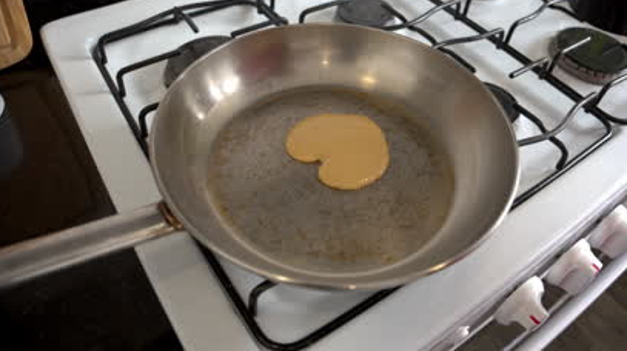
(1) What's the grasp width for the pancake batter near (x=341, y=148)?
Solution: Maybe 90 mm.
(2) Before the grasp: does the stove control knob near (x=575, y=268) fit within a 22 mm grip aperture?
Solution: no
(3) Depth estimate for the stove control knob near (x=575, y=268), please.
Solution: I'd estimate 584 mm.
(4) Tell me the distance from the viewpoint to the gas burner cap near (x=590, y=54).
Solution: 716 mm.
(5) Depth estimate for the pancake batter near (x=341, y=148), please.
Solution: About 604 mm.
